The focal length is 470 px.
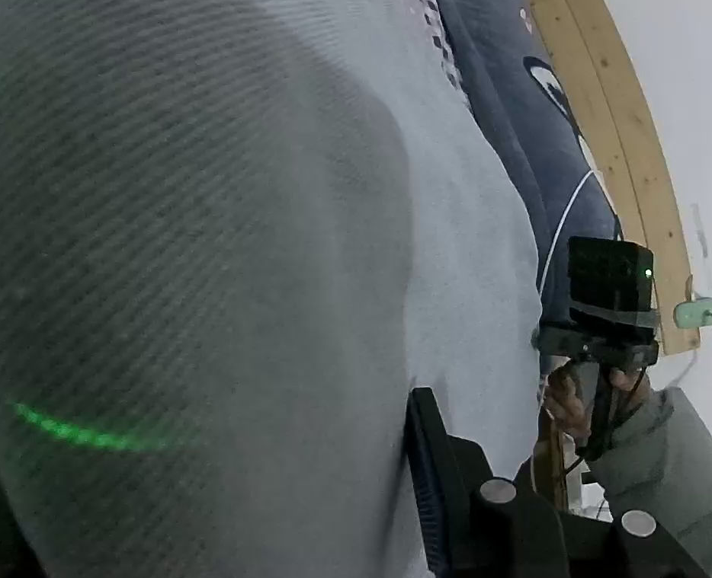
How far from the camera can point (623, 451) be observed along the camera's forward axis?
1.253ft

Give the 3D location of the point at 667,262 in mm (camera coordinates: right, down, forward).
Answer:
(712, -56, 890)

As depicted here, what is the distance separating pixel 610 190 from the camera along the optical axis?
3.044 ft

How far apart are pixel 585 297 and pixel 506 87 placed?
1.458 feet

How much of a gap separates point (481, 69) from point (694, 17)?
74.9cm

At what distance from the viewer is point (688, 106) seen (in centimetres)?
85.6

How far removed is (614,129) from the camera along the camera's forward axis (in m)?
0.912

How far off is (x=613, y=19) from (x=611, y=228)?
0.671m

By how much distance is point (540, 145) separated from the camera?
68.1 centimetres

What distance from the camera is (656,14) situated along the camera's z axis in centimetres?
85.4

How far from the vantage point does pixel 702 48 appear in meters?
0.815

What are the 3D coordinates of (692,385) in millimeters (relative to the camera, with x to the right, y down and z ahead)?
(829, 244, 909)

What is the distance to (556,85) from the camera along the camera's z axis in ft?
2.488

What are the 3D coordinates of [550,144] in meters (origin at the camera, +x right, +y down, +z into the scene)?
(0.316, -0.233, 0.681)

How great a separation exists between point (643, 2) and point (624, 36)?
5.24 inches

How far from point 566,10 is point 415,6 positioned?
66.5 cm

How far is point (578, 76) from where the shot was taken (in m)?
0.929
